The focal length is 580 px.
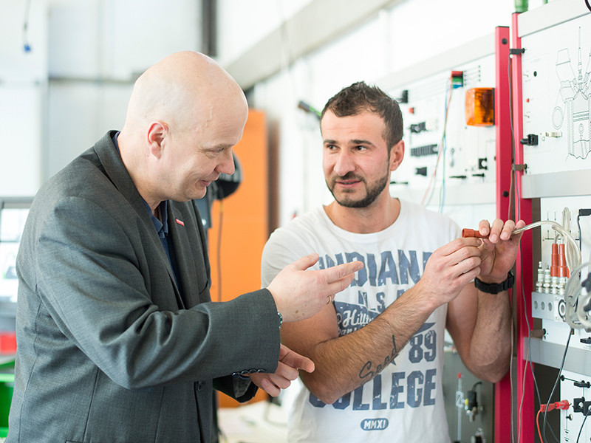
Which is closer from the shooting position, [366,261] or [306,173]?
[366,261]

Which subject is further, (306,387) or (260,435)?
(260,435)

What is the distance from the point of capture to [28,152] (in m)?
4.61

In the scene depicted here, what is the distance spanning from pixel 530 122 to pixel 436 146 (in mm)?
552

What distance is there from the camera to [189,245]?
4.61 ft

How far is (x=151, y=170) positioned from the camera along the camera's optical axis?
1.17 m

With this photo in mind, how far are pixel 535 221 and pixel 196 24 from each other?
4973 mm

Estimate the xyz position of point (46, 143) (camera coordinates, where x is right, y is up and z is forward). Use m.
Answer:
(-2.04, 0.64, 4.76)

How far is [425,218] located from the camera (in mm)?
1773

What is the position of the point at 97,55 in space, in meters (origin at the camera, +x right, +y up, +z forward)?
(-1.87, 1.57, 5.50)

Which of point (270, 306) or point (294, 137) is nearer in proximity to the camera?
point (270, 306)

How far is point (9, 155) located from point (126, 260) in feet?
13.2

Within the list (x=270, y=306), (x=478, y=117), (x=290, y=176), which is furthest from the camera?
(x=290, y=176)

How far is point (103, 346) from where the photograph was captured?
97cm

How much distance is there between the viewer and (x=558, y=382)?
1526 millimetres

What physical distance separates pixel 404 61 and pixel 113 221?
2.13 m

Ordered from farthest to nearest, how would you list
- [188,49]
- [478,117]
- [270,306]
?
[188,49], [478,117], [270,306]

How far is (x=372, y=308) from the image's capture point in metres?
1.62

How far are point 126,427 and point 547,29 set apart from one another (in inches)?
55.1

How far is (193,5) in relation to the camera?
19.2 ft

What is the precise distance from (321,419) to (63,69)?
482 centimetres

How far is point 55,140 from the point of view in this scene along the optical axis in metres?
5.29

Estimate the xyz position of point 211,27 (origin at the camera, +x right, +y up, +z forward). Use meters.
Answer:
(-0.85, 1.97, 5.89)
